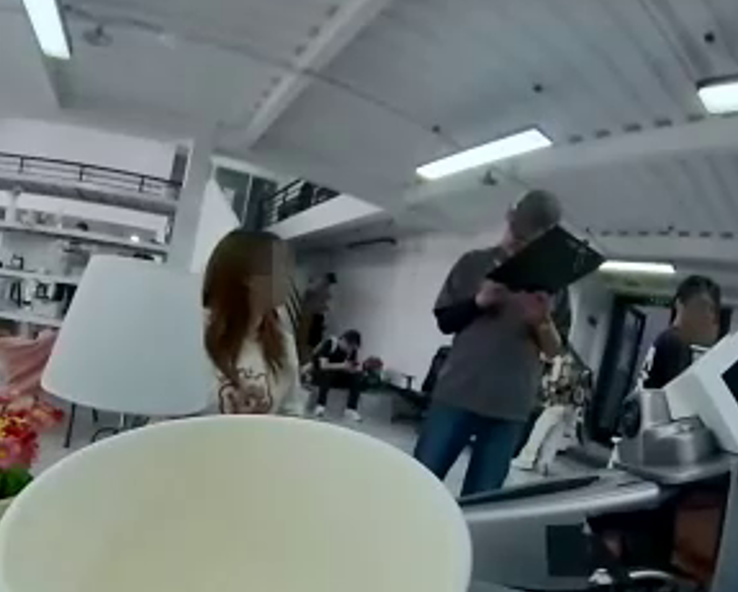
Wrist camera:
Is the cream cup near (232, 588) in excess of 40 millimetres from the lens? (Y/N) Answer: Y
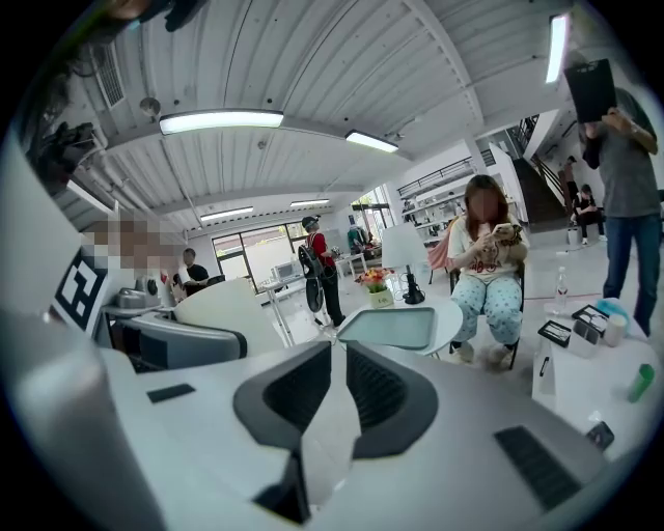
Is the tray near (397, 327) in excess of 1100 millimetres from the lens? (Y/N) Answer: N
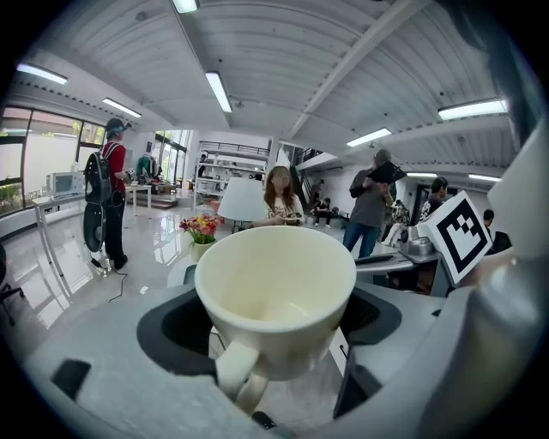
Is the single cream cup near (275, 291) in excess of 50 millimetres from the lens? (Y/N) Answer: Y
